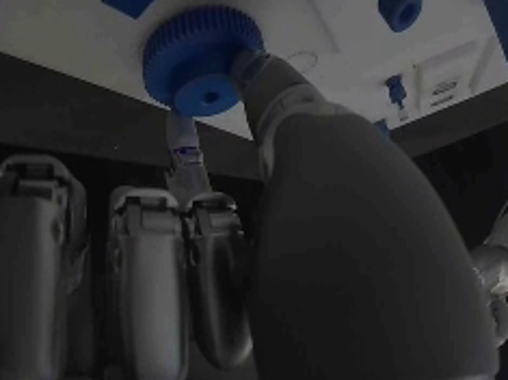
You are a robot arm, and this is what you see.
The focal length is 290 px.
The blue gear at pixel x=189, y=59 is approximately 36 millimeters in width.
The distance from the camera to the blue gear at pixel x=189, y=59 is 121 millimeters.
